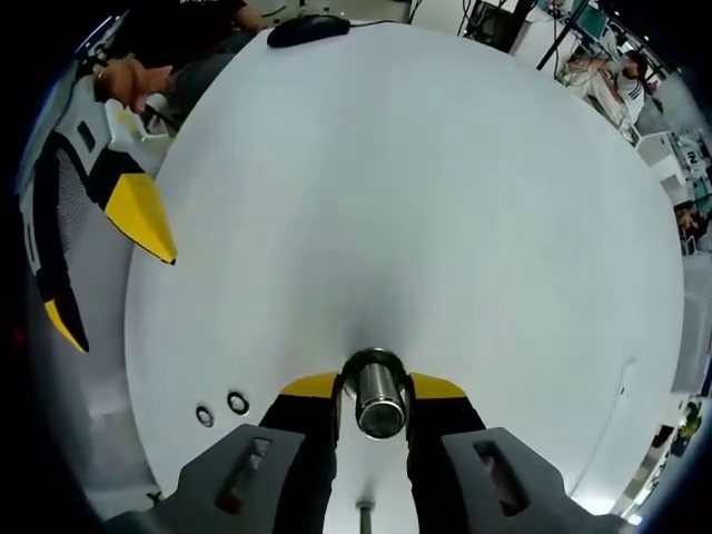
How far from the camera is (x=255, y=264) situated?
5.64 inches

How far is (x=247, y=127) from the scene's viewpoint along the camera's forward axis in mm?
159

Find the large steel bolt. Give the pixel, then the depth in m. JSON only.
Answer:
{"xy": [378, 408], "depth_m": 0.073}

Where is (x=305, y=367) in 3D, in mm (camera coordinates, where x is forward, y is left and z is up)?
(135, 37, -59)

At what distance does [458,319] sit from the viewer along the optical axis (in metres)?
0.139

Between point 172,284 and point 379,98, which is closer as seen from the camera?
point 172,284

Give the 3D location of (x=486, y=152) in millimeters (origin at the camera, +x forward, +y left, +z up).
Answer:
(156, -100, 98)

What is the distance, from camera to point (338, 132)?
15.7 cm

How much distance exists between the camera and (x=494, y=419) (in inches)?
5.06

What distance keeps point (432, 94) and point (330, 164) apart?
0.406 feet

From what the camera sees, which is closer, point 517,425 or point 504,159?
point 517,425

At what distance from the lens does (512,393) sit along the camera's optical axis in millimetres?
132

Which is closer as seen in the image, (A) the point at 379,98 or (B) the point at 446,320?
(B) the point at 446,320

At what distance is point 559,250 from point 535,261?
0.033 meters

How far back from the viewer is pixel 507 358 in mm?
135

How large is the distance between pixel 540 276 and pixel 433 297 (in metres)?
0.092

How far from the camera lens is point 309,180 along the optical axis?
151 mm

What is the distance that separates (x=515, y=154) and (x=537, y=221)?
0.065 m
